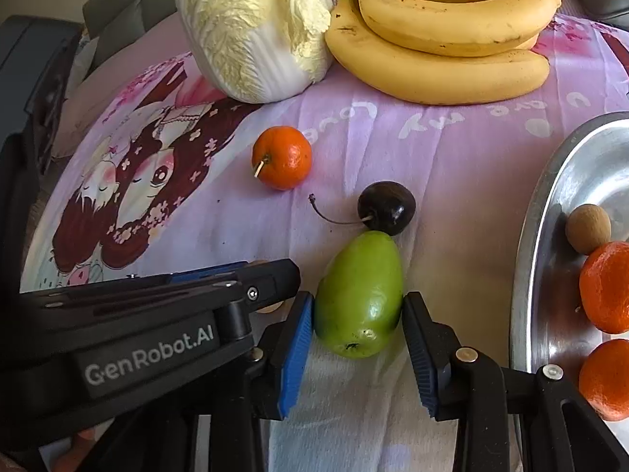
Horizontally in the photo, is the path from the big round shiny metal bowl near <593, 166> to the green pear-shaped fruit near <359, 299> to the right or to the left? left
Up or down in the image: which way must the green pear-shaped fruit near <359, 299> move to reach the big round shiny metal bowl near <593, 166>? up
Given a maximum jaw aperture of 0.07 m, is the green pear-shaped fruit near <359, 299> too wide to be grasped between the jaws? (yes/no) no
